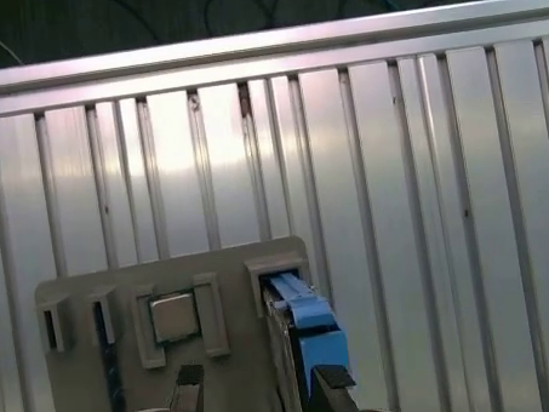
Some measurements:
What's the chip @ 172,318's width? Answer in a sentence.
The span of the chip @ 172,318 from edge to edge is 33 mm.
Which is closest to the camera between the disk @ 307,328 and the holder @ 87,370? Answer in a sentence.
Comparing the disk @ 307,328 with the holder @ 87,370, the nearer to the camera is the disk.
